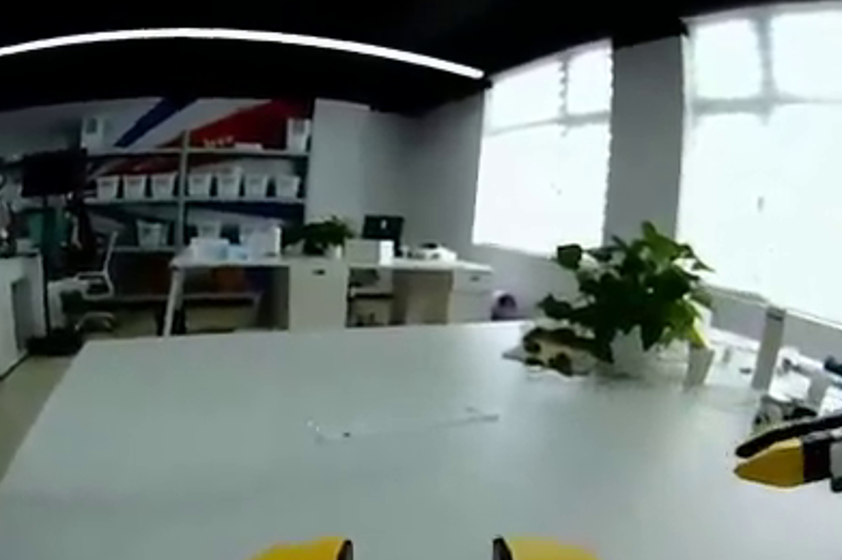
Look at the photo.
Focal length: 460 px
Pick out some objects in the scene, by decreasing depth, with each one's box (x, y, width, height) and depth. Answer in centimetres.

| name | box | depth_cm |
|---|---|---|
| white storage bin | [243, 172, 28, 26] | 570.5 |
| white storage bin | [215, 166, 28, 32] | 553.9 |
| white storage bin | [136, 222, 32, 28] | 528.7 |
| white storage bin | [149, 172, 28, 26] | 519.6 |
| white storage bin | [123, 174, 26, 26] | 503.4 |
| computer monitor | [362, 215, 43, 33] | 420.6 |
| green potted plant | [286, 215, 67, 41] | 376.0 |
| white cabinet | [448, 269, 45, 54] | 363.8 |
| white cabinet | [284, 261, 65, 71] | 330.3 |
| computer monitor | [22, 149, 64, 49] | 319.9 |
| white cylindrical container | [752, 306, 34, 86] | 96.8 |
| green potted plant | [523, 222, 188, 153] | 96.1 |

